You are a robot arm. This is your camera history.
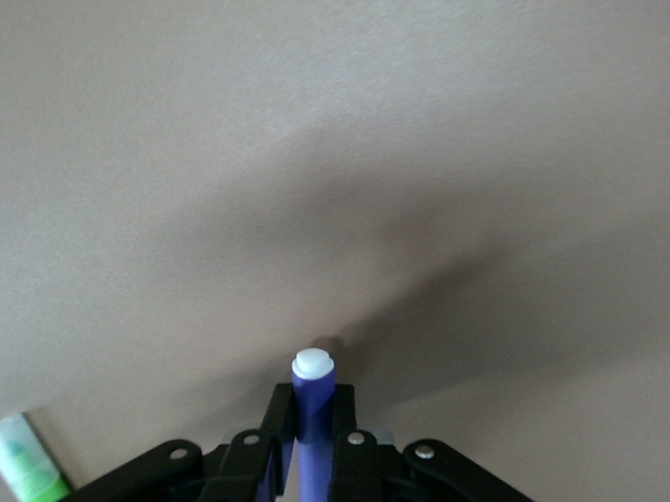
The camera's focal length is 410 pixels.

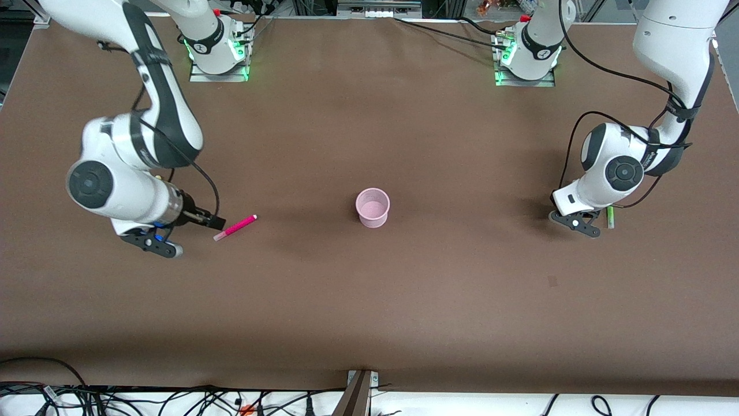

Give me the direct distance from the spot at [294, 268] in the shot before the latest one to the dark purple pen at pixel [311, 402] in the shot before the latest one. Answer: 4.8 centimetres
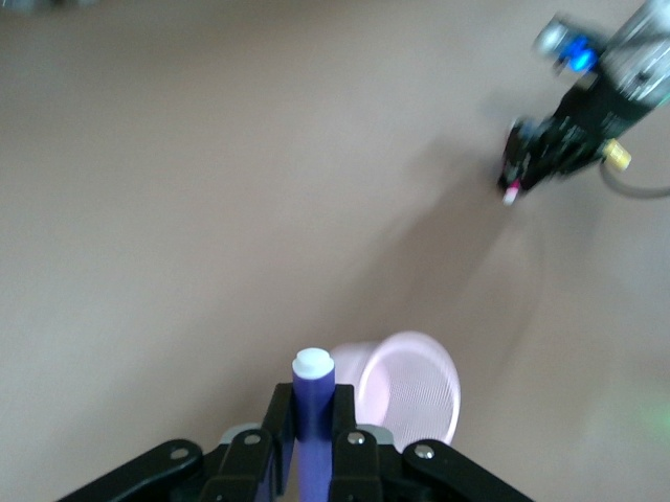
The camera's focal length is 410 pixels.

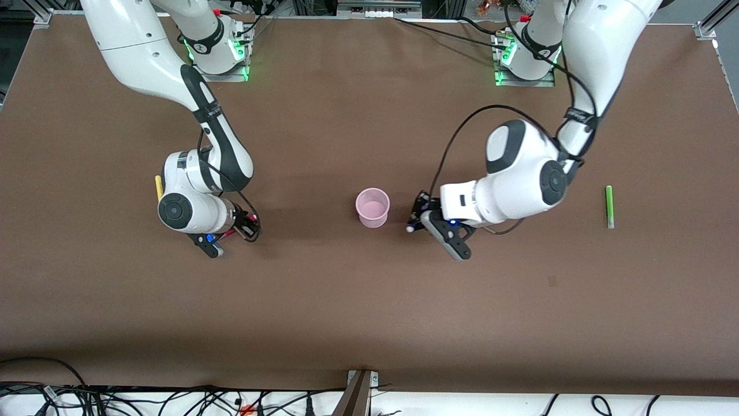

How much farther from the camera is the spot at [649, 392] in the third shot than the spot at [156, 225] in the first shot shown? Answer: 42.3 centimetres
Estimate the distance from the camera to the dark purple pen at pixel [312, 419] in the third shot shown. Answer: 14.6 centimetres
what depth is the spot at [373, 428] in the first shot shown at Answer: 16.6 centimetres
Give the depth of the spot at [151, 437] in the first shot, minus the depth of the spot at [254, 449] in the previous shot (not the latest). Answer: 6.6 centimetres
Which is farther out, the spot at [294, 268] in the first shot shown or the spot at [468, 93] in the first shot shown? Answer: the spot at [294, 268] in the first shot shown
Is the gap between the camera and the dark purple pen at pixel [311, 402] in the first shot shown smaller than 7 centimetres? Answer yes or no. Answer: no
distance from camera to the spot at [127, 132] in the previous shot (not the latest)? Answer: 33.9 centimetres
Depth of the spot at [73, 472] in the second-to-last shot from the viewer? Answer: 26.5 centimetres
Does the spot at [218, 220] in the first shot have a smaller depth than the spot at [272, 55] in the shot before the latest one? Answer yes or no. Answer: yes
